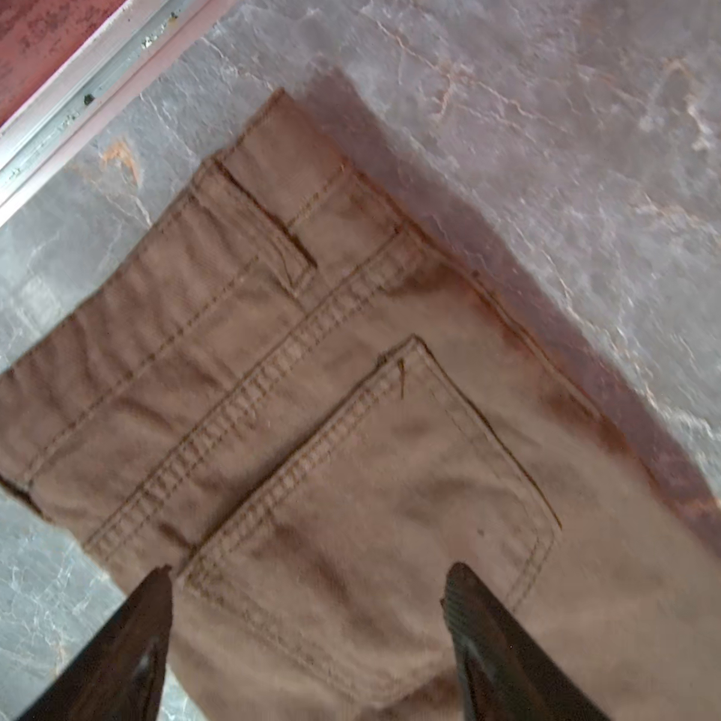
Report fingertip-to-cloth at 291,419 range. Tell me briefly.
=> About 86 mm from the cloth.
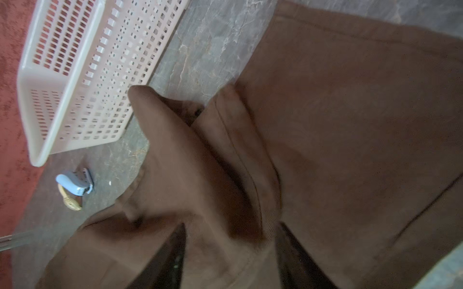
Report fingertip-to-cloth at 330,149 range. Tell me briefly.
=> About 108 mm from the cloth at 330,149.
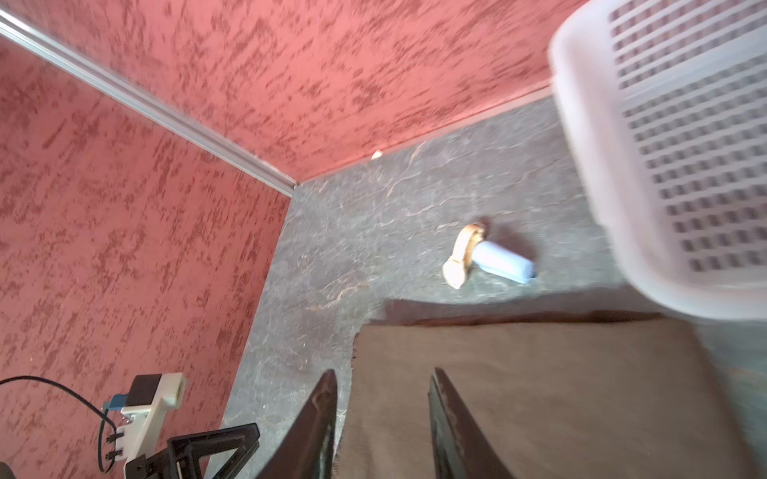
Report fingertip-to-cloth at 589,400 range. Tell me briefly.
=> About 212 mm from the cloth.
